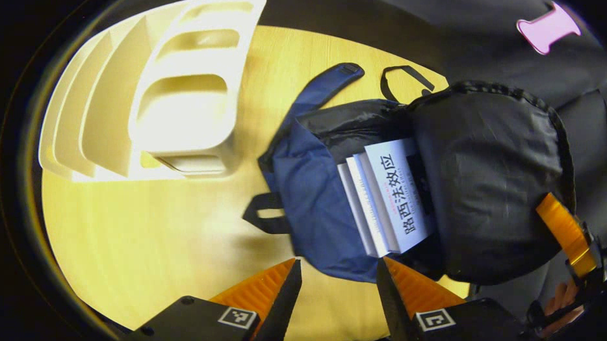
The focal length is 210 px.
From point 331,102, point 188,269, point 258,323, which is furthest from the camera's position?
point 331,102

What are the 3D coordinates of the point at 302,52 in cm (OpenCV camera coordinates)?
(-1.7, -28.6, 37.8)

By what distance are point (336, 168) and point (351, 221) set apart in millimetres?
90

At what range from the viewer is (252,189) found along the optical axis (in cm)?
28.5

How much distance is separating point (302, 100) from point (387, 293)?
1.072 ft

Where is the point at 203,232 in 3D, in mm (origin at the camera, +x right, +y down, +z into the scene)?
(-146, 94, 254)

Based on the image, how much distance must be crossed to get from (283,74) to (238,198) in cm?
26.3

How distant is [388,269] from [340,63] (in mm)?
437

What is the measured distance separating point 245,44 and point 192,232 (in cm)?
26.6

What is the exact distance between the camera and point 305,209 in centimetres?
27.0

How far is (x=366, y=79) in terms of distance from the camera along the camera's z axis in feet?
1.30

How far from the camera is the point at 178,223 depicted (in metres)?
0.25

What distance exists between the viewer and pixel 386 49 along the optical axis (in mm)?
419

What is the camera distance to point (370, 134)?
31.1cm

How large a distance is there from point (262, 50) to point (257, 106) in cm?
16.6

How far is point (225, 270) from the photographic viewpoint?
246 millimetres

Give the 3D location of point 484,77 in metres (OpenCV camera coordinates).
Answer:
(0.546, -0.358, 0.397)

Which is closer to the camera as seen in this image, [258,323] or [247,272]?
[258,323]

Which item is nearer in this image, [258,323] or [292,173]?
[258,323]

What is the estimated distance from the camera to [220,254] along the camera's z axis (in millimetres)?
251

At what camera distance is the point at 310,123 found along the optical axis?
0.913ft

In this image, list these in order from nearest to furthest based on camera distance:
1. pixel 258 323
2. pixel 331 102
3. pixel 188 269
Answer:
pixel 258 323
pixel 188 269
pixel 331 102
